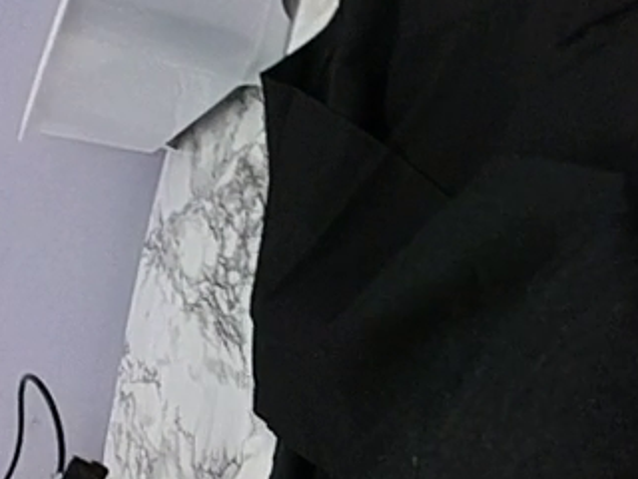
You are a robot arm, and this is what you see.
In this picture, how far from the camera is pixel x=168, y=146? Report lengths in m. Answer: 0.773
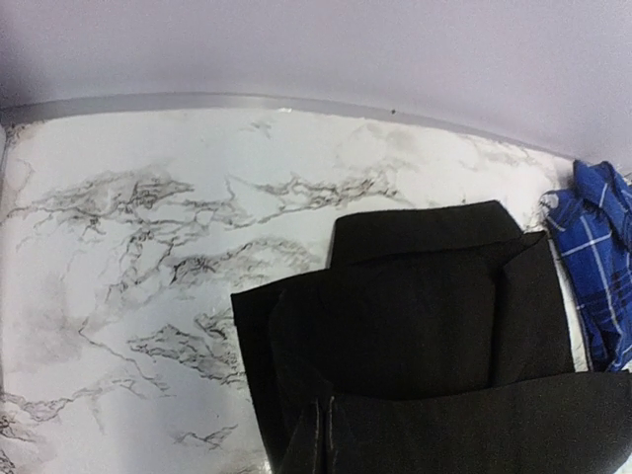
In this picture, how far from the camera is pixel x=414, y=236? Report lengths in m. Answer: 0.214
